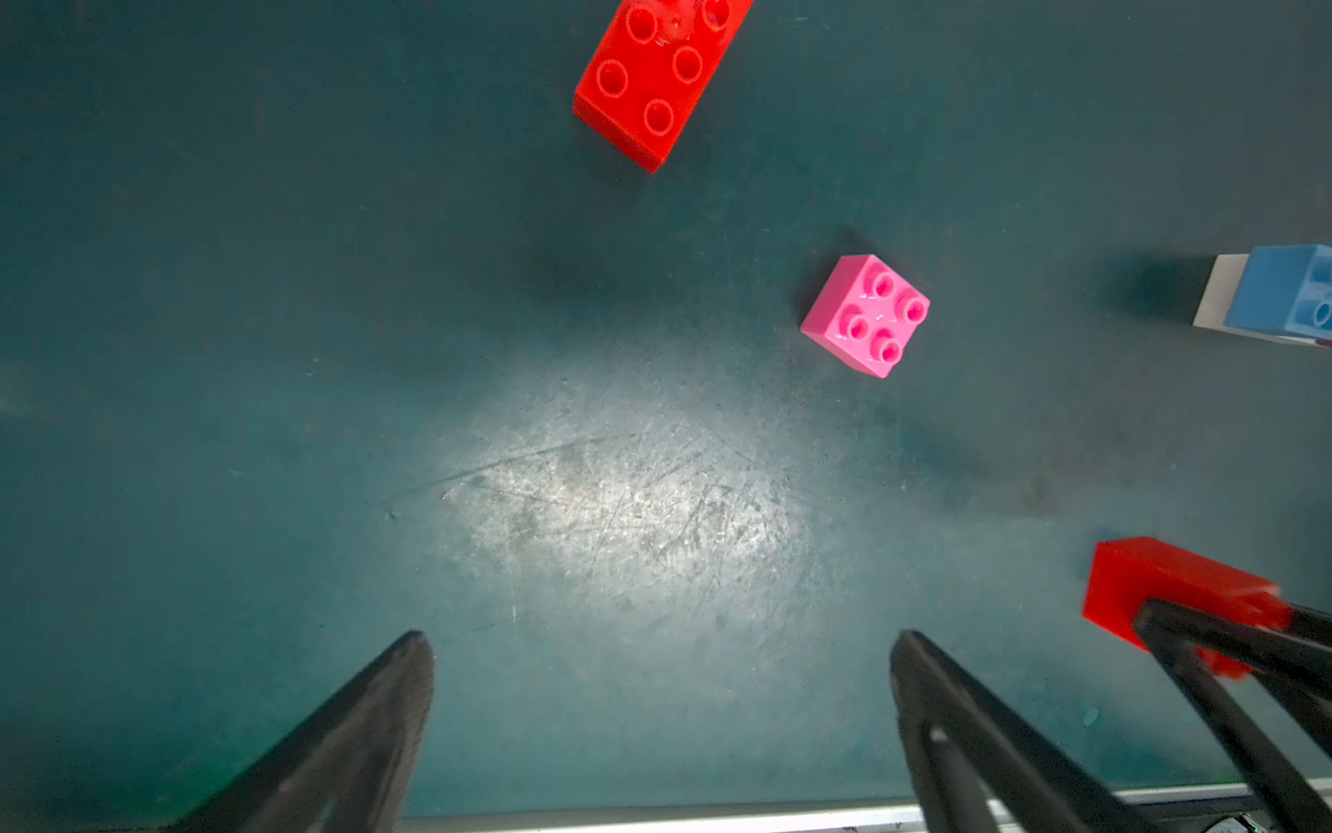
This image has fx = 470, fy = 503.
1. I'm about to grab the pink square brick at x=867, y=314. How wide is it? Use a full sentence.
The width across the pink square brick at x=867, y=314 works out to 35 millimeters.
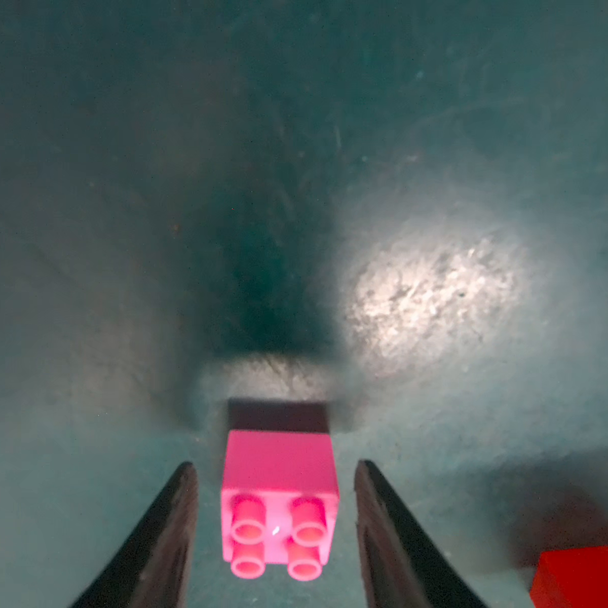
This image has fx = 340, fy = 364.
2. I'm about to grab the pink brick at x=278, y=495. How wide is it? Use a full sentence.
The width across the pink brick at x=278, y=495 works out to 30 millimeters.
